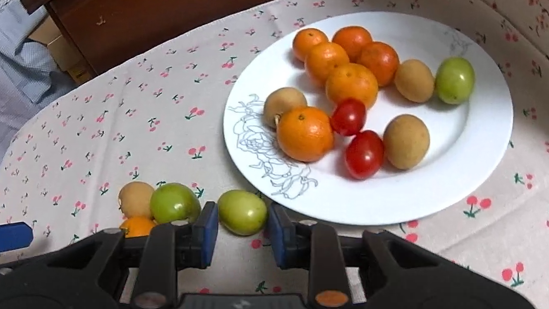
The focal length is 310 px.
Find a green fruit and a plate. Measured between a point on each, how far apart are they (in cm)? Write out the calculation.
Green fruit: at (243, 211), depth ≈ 15.1 cm
Plate: at (484, 148), depth ≈ 13.1 cm
Gap in the image plane ≈ 13.7 cm
Depth gap = 15.1 - 13.1 = 2.0 cm
Distance = sqrt(gap in the image plane^2 + depth gap^2) = sqrt(13.7^2 + 2.0^2) = 13.8 cm
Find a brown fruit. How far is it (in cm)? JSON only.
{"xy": [135, 199], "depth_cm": 19.0}
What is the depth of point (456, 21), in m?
0.201
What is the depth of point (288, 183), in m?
0.167
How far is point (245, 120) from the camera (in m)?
0.215
